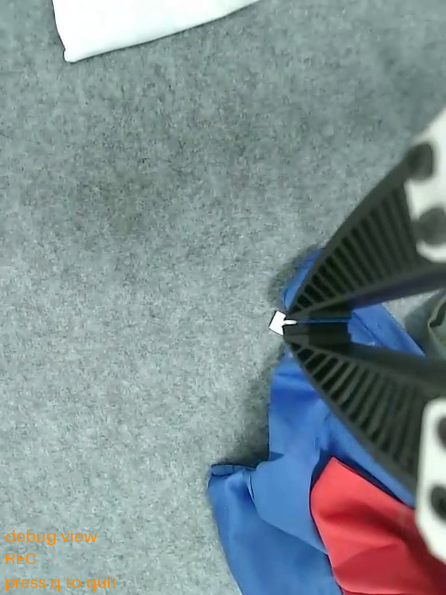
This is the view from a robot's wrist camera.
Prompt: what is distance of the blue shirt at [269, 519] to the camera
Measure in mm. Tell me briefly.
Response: Its depth is about 277 millimetres.

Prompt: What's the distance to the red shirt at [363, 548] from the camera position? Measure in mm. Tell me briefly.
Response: That's 262 millimetres.

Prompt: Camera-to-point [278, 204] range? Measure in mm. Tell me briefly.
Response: That's 282 millimetres.

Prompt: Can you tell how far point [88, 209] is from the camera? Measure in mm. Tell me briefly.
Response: Close to 292 millimetres.

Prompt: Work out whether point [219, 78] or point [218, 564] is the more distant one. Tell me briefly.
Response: point [218, 564]

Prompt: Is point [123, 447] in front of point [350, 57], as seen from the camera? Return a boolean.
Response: false

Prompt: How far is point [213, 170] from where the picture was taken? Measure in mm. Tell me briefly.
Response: 282 millimetres, roughly.

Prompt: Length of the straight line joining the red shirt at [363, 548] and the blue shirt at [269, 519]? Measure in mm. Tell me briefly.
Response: Just about 60 millimetres.

